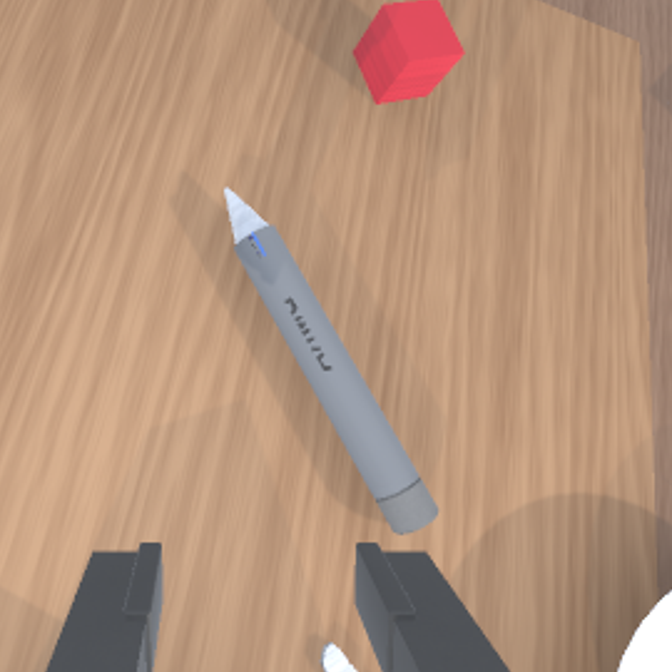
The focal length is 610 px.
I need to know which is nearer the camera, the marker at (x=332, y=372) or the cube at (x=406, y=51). the marker
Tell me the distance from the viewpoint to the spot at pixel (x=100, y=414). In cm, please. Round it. about 18 centimetres
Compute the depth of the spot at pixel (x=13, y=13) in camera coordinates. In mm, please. about 204 millimetres
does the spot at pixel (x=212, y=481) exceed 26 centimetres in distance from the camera no
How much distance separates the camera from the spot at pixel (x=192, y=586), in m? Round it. about 0.18 metres
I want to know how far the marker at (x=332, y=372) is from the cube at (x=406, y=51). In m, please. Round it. about 0.13 metres
